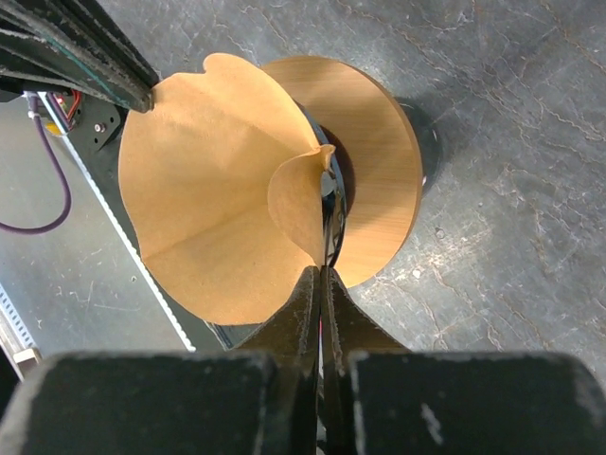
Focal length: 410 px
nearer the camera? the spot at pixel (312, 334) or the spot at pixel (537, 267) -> The spot at pixel (312, 334).
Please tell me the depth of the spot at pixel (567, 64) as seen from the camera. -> 252 mm.
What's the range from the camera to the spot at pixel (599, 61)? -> 244 mm.
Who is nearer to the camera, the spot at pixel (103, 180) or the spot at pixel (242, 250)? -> The spot at pixel (242, 250).
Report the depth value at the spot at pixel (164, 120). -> 163 mm.
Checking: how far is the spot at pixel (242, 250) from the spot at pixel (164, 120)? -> 62 mm.
